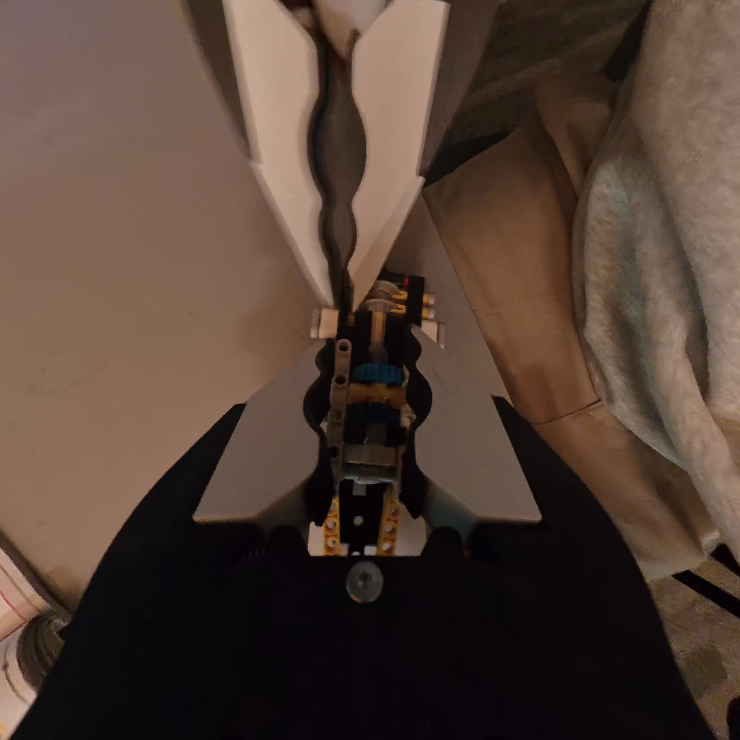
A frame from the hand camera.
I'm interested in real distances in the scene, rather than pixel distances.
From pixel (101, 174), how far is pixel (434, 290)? ~193 millimeters
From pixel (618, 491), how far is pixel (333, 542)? ~224 millimeters
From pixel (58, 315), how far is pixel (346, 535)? ~190 millimeters
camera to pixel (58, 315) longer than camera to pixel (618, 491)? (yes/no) no
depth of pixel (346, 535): ~141 millimeters
